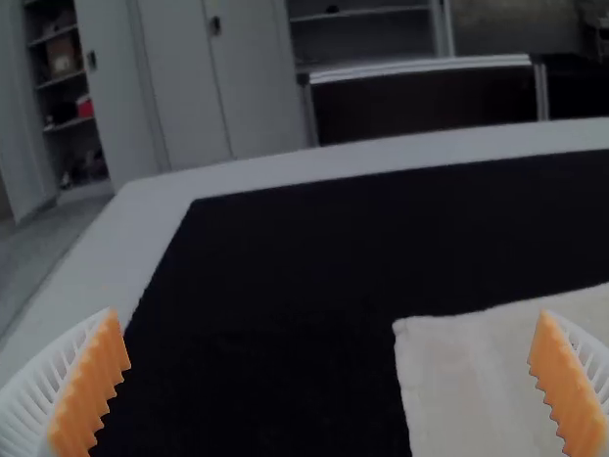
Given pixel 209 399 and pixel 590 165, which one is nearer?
pixel 209 399

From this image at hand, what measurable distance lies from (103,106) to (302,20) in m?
1.42

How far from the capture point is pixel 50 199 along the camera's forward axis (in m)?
3.83

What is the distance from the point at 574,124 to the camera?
40.73 inches

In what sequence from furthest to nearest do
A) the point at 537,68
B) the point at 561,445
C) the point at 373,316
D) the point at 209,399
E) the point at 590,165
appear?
1. the point at 537,68
2. the point at 590,165
3. the point at 373,316
4. the point at 209,399
5. the point at 561,445

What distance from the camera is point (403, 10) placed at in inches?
135.87

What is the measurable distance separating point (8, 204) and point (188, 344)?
4007mm

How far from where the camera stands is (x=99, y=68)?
3.09 meters

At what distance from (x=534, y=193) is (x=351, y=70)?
1.06m

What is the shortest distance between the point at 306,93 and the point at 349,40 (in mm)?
2182

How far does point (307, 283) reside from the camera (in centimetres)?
59.2

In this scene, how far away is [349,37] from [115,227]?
307.6 cm

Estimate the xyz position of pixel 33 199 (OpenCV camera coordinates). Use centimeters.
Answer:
(-209.0, -23.2, 362.3)

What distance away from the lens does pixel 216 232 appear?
0.77 m

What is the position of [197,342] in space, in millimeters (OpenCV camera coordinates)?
(-108, 113, 520)

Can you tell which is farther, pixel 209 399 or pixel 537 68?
pixel 537 68

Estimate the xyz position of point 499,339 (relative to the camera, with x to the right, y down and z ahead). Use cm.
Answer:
(17.0, 9.7, 43.8)

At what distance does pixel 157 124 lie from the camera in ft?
11.69

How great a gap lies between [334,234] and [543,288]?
0.29 m

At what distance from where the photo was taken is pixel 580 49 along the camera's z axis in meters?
3.63

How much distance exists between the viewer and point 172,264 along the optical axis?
692 millimetres

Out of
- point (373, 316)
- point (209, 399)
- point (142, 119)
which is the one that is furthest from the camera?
point (142, 119)

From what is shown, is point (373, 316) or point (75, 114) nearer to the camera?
point (373, 316)
